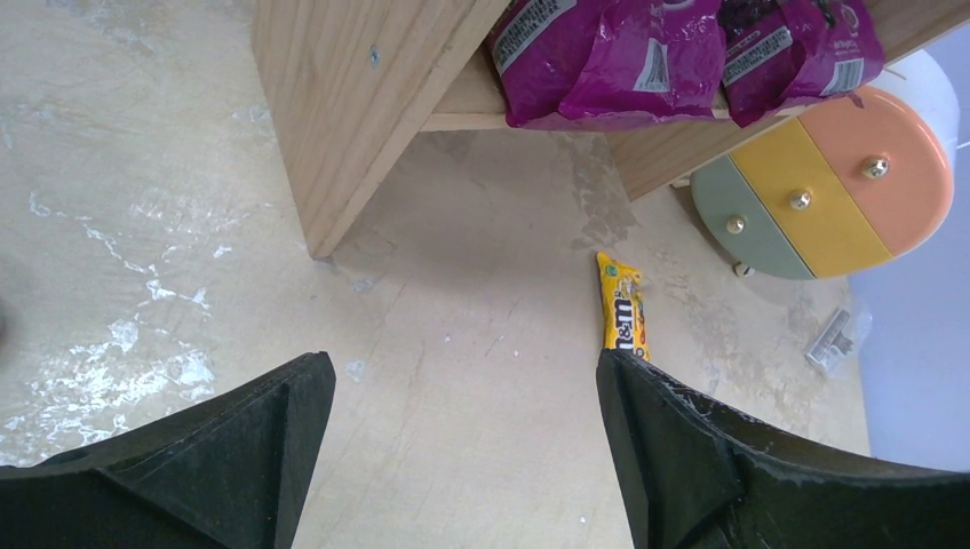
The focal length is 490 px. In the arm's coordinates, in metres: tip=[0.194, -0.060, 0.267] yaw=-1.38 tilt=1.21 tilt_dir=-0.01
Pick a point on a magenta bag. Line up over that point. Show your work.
Magenta bag: pixel (607, 63)
Spot straight below the gripper: (314, 412)
Gap right in the picture ≈ 0.056 m
Gap up in the picture ≈ 0.126 m
Picture right, in the arm's axes = (cos(yaw), sin(yaw)) = (cos(-1.38), sin(-1.38)) = (0.190, -0.982)
Picture up, in the arm's axes = (-sin(yaw), cos(yaw)) = (0.982, 0.190)
Move = gap right × picture right + gap up × picture up = 0.056 × (0.190, -0.982) + 0.126 × (0.982, 0.190) = (0.134, -0.031) m
New position = tip + move = (0.194, -0.060) + (0.134, -0.031) = (0.328, -0.091) m
Length of the move = √(0.134² + (-0.031)²) = 0.138 m
Lined up before the move (within 0.02 m)? 0.138 ≥ 0.02, so no
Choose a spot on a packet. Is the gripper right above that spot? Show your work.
Packet: pixel (625, 325)
Spot straight below the gripper: (314, 412)
Gap right in the picture ≈ 0.297 m
Gap up in the picture ≈ 0.098 m
Picture right, in the arm's axes = (cos(yaw), sin(yaw)) = (cos(-1.38), sin(-1.38)) = (0.190, -0.982)
Picture up, in the arm's axes = (-sin(yaw), cos(yaw)) = (0.982, 0.190)
Move = gap right × picture right + gap up × picture up = 0.297 × (0.190, -0.982) + 0.098 × (0.982, 0.190) = (0.153, -0.273) m
New position = tip + move = (0.194, -0.060) + (0.153, -0.273) = (0.347, -0.333) m
Length of the move = √(0.153² + (-0.273)²) = 0.313 m
Lined up (within 0.02 m)? 0.313 ≥ 0.02, so no
